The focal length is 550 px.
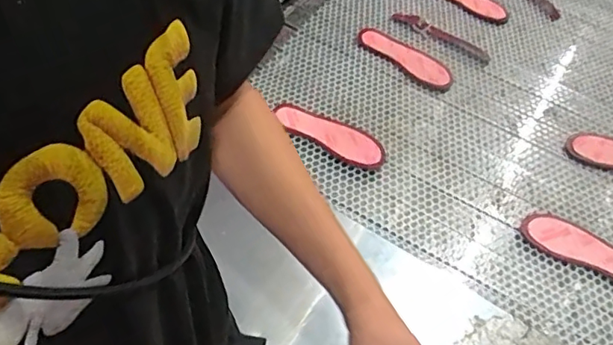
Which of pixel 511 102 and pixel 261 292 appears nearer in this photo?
pixel 261 292

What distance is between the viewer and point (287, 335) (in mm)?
762

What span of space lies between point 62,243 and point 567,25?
134.1 cm

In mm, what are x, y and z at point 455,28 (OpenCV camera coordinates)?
(347, -335, 1265)

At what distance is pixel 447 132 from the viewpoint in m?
1.061

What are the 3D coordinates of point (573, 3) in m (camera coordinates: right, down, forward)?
(0.683, -0.431, 1.377)

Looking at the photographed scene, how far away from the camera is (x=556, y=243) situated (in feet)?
2.921

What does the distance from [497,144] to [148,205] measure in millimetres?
900

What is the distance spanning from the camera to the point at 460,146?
1.046 meters

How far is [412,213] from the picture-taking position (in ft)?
3.157

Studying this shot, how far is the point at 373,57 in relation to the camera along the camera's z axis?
116.4 cm

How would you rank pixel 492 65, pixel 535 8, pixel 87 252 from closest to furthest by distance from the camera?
pixel 87 252 < pixel 492 65 < pixel 535 8

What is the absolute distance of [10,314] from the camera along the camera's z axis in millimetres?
238

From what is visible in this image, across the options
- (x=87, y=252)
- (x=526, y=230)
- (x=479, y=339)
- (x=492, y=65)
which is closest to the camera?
(x=87, y=252)

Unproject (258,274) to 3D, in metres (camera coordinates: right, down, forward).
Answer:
(-0.070, 0.150, 0.806)

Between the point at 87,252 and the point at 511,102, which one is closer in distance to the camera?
the point at 87,252

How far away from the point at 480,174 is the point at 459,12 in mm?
480

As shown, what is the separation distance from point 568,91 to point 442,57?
0.274m

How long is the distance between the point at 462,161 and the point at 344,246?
0.596 m

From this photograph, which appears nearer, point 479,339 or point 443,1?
point 479,339

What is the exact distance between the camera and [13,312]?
0.784 feet

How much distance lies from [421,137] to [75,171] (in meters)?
0.884

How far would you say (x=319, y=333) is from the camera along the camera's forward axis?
75.3 cm
